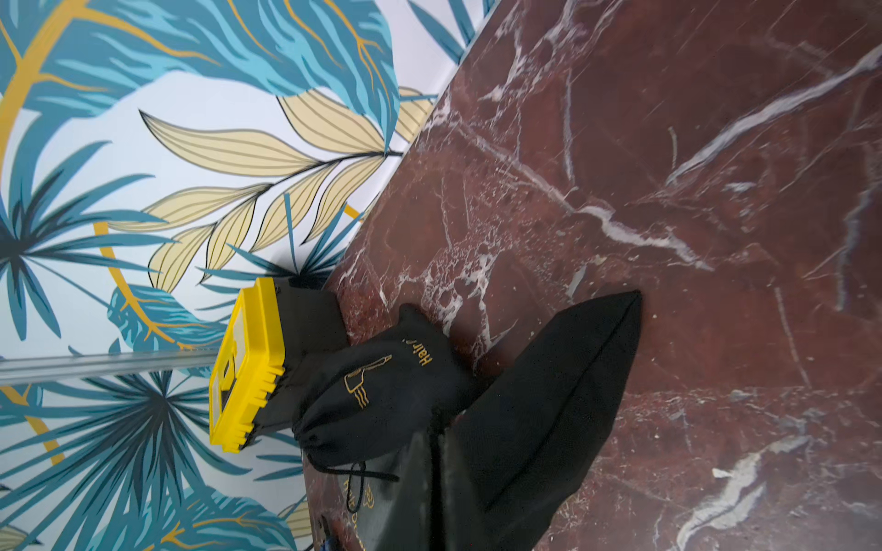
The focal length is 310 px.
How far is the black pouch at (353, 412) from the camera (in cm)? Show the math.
True span ~ 20.4 cm
Opposite edges: (301, 448), (451, 346)
Span in pixels = sqrt((451 - 301)**2 + (448 - 346)**2) = 181 px
Distance from the camera = focal length * true span / span in pixels = 310 * 20.4 / 181 = 34.9 cm
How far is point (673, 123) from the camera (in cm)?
26.0
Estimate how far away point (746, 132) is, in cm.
22.7
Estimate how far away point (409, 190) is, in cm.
52.0
